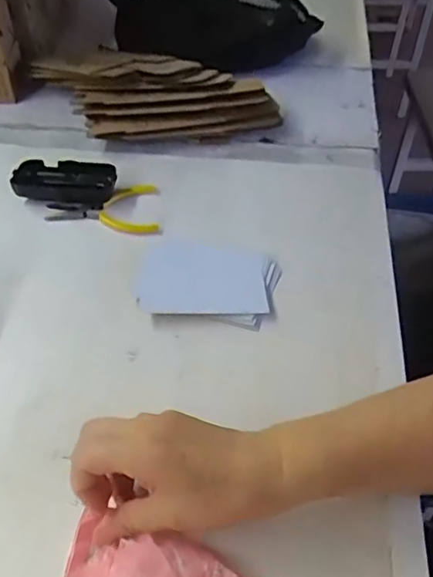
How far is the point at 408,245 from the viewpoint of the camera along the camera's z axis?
1235 mm

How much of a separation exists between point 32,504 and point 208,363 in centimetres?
18.0

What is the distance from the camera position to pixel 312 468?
334 mm

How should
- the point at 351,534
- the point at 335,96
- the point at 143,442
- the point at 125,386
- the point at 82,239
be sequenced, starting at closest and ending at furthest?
the point at 143,442 < the point at 351,534 < the point at 125,386 < the point at 82,239 < the point at 335,96

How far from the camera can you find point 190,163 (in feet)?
2.317

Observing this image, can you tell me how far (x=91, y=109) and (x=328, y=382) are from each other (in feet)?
1.475

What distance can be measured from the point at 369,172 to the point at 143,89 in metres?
0.287

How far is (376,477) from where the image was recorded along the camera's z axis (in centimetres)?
34.5

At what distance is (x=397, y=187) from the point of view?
6.061ft

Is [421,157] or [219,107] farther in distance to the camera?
[421,157]

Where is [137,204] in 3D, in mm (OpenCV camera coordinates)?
(-85, -87, 626)

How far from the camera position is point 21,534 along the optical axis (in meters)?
0.365

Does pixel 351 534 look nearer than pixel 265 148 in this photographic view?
Yes

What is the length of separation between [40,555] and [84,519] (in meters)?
0.038

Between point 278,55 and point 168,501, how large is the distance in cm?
75.5

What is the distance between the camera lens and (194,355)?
487 mm

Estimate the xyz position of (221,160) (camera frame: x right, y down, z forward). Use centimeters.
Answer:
(0.5, -14.8, 70.3)

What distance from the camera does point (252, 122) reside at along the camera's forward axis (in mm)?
719

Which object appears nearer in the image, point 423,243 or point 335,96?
point 335,96

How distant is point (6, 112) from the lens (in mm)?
769

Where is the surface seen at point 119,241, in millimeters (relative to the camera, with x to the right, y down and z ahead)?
(-100, -47, 594)

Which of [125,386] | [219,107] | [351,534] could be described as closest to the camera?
[351,534]

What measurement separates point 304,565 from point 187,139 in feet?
1.673
